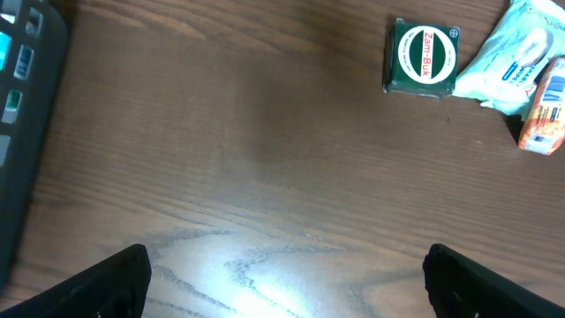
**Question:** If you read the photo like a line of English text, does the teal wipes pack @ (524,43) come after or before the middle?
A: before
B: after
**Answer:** B

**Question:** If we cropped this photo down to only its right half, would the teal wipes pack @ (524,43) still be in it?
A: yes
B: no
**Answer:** A

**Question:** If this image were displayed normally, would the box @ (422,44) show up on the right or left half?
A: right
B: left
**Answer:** A

